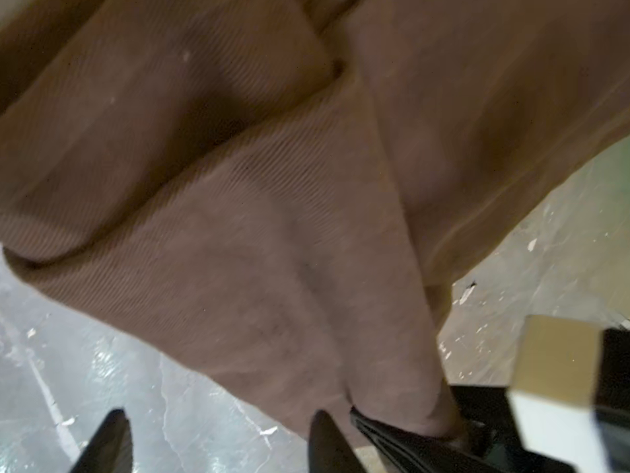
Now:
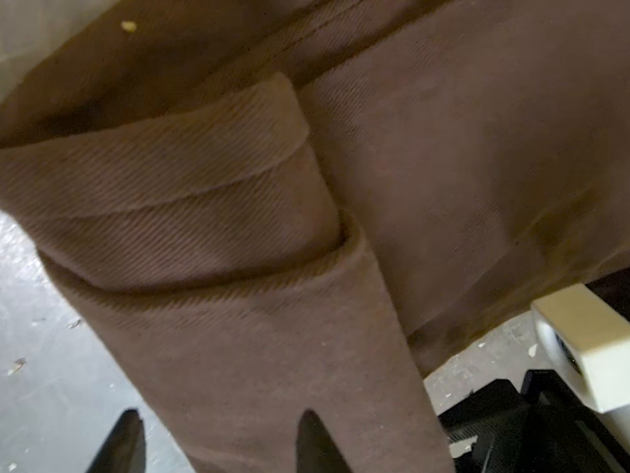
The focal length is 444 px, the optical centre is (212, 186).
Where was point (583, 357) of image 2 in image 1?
moved
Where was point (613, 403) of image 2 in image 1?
moved
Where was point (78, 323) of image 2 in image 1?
hidden
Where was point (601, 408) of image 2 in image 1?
moved
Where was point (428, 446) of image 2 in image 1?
moved
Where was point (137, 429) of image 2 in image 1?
on the gripper
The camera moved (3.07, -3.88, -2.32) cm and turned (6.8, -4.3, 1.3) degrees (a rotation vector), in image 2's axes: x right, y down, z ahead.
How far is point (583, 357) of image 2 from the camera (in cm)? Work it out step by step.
Match in image 1: it moved, so can't triangulate
Depth: about 15.9 cm
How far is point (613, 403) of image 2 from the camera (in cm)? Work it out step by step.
Match in image 1: it moved, so can't triangulate
Depth: about 16.3 cm
